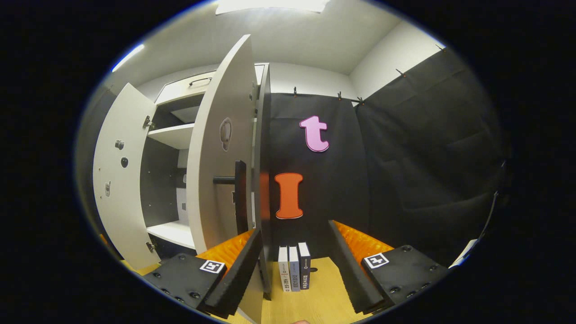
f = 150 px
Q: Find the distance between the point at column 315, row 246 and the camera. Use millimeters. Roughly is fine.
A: The depth is 786 mm.
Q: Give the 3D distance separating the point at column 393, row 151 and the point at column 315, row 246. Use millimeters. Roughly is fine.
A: About 838 mm, straight-line.
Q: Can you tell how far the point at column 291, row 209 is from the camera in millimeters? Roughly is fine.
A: Roughly 794 mm.
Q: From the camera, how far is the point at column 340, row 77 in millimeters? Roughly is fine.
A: Estimated at 1598 mm.
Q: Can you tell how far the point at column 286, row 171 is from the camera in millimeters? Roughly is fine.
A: 827 mm from the camera.
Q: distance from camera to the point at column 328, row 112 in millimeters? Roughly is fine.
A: The point at column 328, row 112 sits about 946 mm away.
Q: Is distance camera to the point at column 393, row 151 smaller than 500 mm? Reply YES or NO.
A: NO
